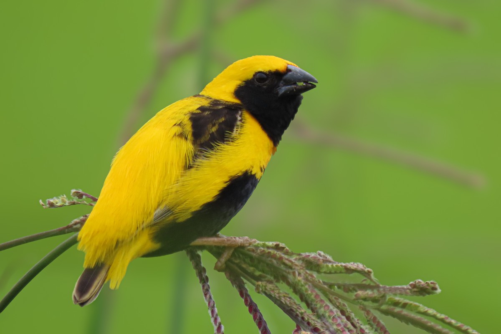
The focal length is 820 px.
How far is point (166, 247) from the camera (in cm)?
30.6
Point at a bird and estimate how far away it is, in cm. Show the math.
Position in the image: (188, 170)
Edge pixels: (72, 294), (293, 63)
Span in pixels = √((293 - 72)² + (294 - 63)²) = 320 px
Real span ≈ 12.2 cm
Depth = focal length · real span / span in pixels = 820 · 12.2 / 320 = 31.3 cm
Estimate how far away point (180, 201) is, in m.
0.304
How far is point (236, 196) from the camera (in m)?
0.321
